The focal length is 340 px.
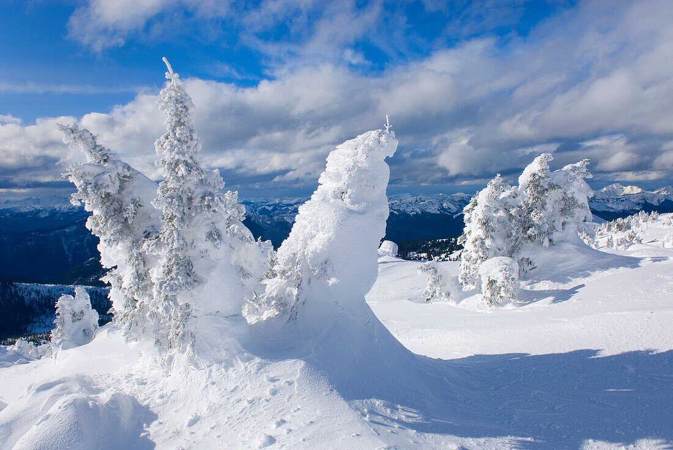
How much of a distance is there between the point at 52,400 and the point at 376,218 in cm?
1212

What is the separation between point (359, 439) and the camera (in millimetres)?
7723

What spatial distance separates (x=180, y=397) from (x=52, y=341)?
32.3m

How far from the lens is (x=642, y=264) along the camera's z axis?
83.7 feet

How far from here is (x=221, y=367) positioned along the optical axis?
10.7 metres

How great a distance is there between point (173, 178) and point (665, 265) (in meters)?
31.6

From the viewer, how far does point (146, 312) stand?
1220cm

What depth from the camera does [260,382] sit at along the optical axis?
32.7 feet

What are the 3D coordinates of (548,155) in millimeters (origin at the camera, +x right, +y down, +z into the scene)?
(18484, -6055, 29328)

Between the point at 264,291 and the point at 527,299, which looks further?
the point at 527,299

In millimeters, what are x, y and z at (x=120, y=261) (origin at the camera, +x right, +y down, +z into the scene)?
(-7899, 1333, 12320)

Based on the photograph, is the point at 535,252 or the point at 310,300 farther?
the point at 535,252

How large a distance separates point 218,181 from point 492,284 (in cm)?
2313

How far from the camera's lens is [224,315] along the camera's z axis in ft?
39.6

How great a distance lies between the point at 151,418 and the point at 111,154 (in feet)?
28.9

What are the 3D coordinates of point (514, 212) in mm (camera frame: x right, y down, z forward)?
(15890, -1117, 29969)

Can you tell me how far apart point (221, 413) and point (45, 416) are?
4.48 meters

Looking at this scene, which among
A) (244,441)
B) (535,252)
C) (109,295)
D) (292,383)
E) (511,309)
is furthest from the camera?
(535,252)

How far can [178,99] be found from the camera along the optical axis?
36.3ft

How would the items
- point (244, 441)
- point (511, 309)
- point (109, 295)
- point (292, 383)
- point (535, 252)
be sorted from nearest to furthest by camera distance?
point (244, 441), point (292, 383), point (109, 295), point (511, 309), point (535, 252)

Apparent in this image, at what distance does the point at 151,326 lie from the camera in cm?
1223

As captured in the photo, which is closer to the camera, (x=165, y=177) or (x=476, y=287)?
(x=165, y=177)

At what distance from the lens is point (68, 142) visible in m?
11.2
